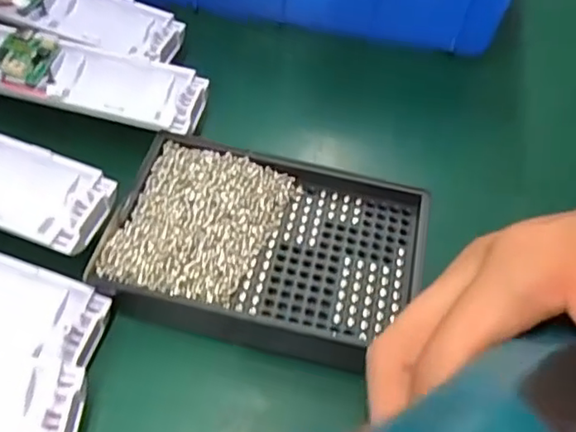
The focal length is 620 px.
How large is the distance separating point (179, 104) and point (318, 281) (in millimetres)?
115

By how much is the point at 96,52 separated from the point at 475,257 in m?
0.228

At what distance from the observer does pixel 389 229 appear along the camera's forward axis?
0.293 metres

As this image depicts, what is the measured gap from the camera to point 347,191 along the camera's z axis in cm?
30.2

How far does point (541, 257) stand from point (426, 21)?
247mm

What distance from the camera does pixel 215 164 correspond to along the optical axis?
294 millimetres

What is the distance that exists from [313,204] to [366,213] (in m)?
0.026

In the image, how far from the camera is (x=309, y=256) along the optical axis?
0.280 meters

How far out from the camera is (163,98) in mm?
322

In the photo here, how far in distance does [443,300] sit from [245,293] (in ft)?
0.307

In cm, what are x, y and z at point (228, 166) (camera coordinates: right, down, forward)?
(-2.8, -2.4, 29.4)

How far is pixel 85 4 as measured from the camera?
1.147ft

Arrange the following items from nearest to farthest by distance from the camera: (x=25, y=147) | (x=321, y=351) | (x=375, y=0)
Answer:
(x=321, y=351), (x=25, y=147), (x=375, y=0)

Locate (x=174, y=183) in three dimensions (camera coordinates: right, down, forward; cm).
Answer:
(-5.3, -1.5, 28.6)

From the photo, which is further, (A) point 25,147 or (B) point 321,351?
(A) point 25,147

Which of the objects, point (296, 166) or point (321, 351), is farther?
point (296, 166)

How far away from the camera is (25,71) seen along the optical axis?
30.7cm

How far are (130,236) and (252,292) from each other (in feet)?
0.192

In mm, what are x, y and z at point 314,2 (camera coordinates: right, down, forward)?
(16, -133, 384)

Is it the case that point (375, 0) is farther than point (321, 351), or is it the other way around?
point (375, 0)

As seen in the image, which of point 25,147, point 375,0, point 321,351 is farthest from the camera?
point 375,0

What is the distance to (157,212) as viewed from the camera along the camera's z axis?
0.277m

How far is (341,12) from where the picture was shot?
0.387 m
